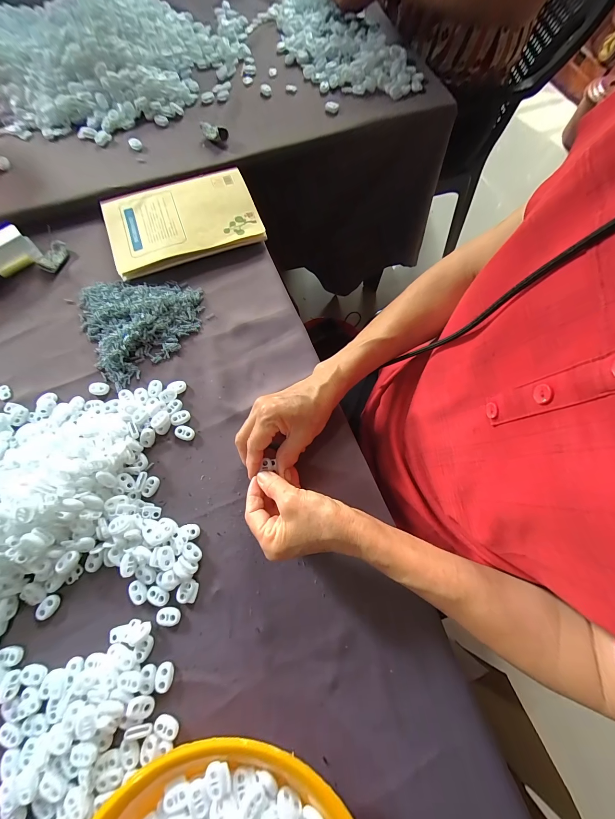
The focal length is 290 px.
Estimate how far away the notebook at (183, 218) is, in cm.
41.2
